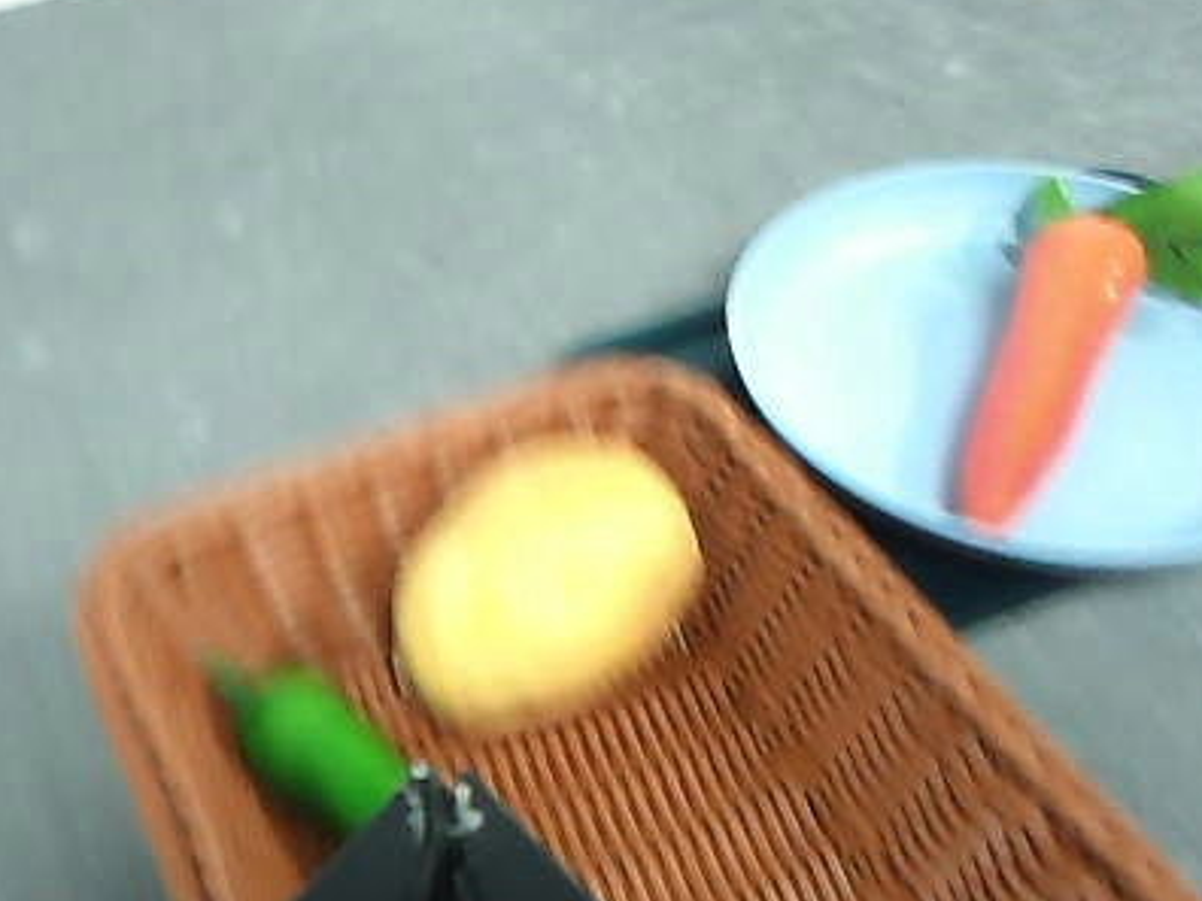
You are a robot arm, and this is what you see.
nearer the camera, the wicker basket at (814, 805) or the carrot at (1179, 235):
the wicker basket
width across the potato at (556, 568):
9 cm
